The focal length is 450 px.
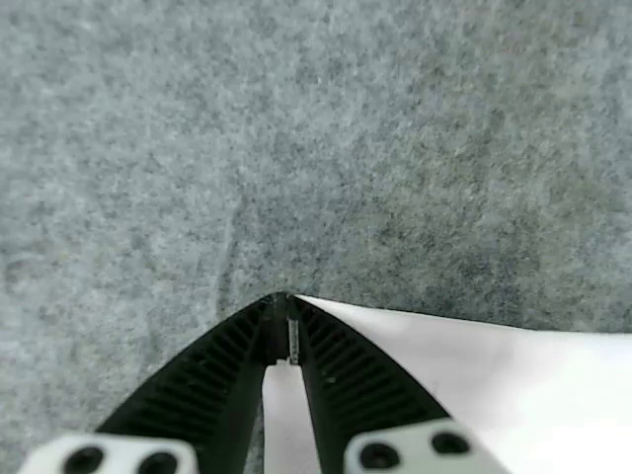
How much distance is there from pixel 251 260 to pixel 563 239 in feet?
0.300

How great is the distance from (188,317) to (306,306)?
1.33 inches

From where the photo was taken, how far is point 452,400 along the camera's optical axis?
13.4 centimetres

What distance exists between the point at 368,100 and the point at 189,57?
0.046m

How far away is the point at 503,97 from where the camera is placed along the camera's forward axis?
0.394 ft

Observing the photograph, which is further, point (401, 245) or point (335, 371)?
point (401, 245)

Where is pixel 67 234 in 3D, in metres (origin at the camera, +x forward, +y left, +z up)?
(0.118, 0.062, -0.001)

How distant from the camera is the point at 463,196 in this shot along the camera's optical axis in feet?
0.412

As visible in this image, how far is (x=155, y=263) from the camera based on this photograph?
12.2cm

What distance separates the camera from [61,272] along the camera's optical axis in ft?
0.393

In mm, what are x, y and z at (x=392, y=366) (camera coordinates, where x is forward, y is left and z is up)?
(97, -19, -29)

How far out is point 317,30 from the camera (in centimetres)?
11.2

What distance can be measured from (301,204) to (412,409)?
59 mm

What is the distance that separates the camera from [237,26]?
111 millimetres

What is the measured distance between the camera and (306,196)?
12.1 cm

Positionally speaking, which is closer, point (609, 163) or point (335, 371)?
point (335, 371)

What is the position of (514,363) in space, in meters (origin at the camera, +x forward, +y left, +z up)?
(0.138, -0.064, -0.040)

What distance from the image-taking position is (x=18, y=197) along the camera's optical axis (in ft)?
0.376

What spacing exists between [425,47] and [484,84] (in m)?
0.019
